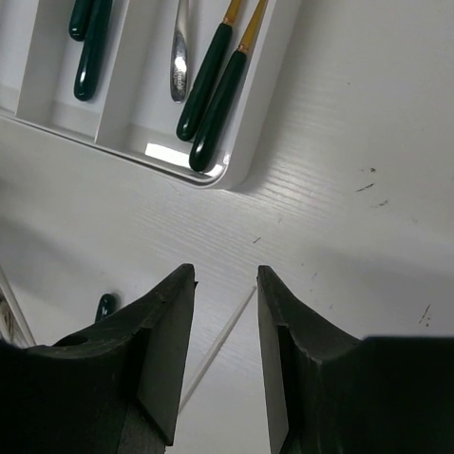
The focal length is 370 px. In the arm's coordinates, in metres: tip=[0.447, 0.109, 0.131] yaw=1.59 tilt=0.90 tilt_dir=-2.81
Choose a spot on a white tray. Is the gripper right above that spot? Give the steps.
White tray: at (12, 56)
Going straight down, the gripper lands at: (290, 248)
Error right in the image ≈ -0.246 m
Error up in the image ≈ 0.161 m
Image right, in the arm's axes = (cos(yaw), sin(yaw)) = (cos(1.59), sin(1.59)) = (-0.019, 1.000)
Image up, in the arm's axes = (-sin(yaw), cos(yaw)) = (-1.000, -0.019)
Move = error right * image right + error up * image up = -0.246 * (-0.019, 1.000) + 0.161 * (-1.000, -0.019) = (-0.156, -0.249) m
New position = tip + move = (0.447, 0.109) + (-0.156, -0.249) = (0.291, -0.140) m
Length of the move = sqrt((-0.156)^2 + (-0.249)^2) = 0.294 m
Lined up (within 0.02 m)? 0.294 >= 0.02, so no
